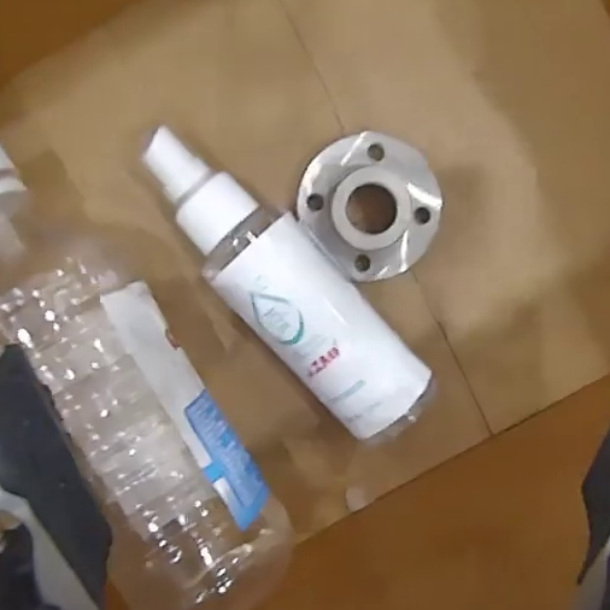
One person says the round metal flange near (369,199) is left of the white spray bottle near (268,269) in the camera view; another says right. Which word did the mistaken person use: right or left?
left
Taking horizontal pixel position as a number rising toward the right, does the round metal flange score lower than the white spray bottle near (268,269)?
no
